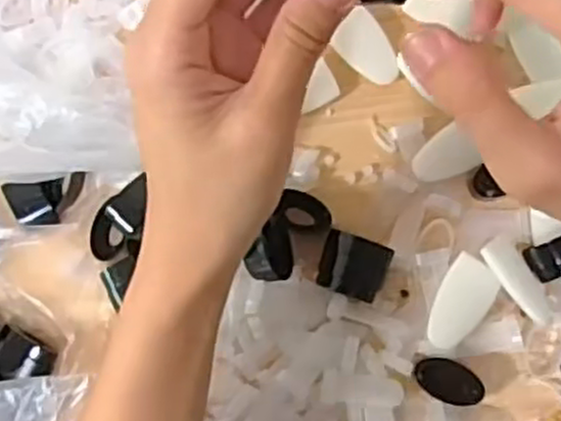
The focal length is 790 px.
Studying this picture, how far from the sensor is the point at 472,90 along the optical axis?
0.232 metres

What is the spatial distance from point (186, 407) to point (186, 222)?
0.269ft

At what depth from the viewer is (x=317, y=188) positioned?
401mm

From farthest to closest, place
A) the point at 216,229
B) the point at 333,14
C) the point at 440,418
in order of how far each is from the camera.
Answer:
1. the point at 440,418
2. the point at 216,229
3. the point at 333,14

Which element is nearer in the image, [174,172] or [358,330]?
[174,172]

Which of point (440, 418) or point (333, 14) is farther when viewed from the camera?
point (440, 418)

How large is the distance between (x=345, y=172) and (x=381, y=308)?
0.235 feet

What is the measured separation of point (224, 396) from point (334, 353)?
59mm

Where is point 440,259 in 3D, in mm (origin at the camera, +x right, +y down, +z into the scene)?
(78, 24, 384)

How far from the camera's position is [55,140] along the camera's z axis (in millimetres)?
353

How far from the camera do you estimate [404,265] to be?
0.392m

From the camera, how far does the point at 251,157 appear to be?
256mm

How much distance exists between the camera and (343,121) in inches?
16.11

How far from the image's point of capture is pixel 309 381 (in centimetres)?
38.1

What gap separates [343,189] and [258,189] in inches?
5.65

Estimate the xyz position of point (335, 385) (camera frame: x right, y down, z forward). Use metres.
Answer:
(0.026, 0.084, 0.377)

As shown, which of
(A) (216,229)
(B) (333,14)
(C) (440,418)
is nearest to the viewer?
(B) (333,14)

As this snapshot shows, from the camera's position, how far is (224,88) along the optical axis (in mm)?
256

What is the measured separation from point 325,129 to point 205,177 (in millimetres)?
160

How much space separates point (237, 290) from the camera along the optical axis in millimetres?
387

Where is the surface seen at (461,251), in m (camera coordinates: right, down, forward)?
(0.087, 0.020, 0.378)

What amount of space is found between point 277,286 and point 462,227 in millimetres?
96
